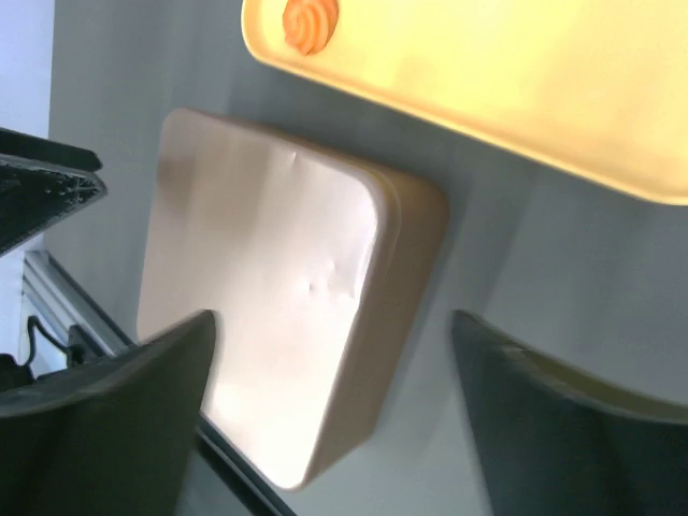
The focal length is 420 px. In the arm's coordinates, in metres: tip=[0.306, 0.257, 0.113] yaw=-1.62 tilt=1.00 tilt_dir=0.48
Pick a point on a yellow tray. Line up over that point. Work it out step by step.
Yellow tray: at (574, 85)
Spot straight below the gripper: (449, 290)
Error right in the image ≈ 0.058 m
Error up in the image ≈ 0.097 m
Image right, in the arm's axes = (cos(yaw), sin(yaw)) = (cos(-1.62), sin(-1.62)) = (-0.049, -0.999)
Image up, in the arm's axes = (-sin(yaw), cos(yaw)) = (0.999, -0.049)
Move = error right * image right + error up * image up = 0.058 * (-0.049, -0.999) + 0.097 * (0.999, -0.049) = (0.094, -0.063) m
Target = tip + move = (0.306, 0.257) + (0.094, -0.063) = (0.400, 0.194) m
Distance to move = sqrt(0.094^2 + (-0.063)^2) = 0.113 m
Lined up to begin with (within 0.02 m)? 0.113 >= 0.02, so no
